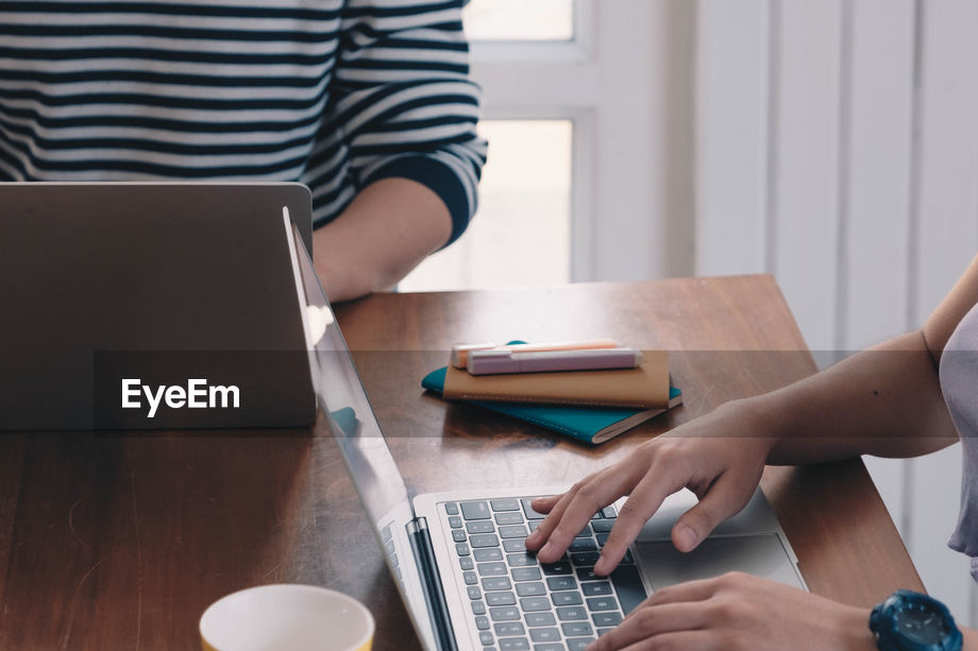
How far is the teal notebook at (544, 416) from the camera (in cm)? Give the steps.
Edges: (421, 380), (681, 403)
True span ≈ 18.9 cm
Apparent span = √((681 − 421)² + (403 − 380)²) = 261 px
Focal length ≈ 2660 px
Depth = focal length × true span / apparent span = 2660 × 18.9 / 261 = 192.6 cm
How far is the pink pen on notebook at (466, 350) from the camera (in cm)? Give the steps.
Edges: (450, 351), (617, 347)
True span ≈ 12.5 cm
Apparent span = √((617 − 450)² + (351 − 347)²) = 167 px
Depth = focal length × true span / apparent span = 2660 × 12.5 / 167 = 199.1 cm
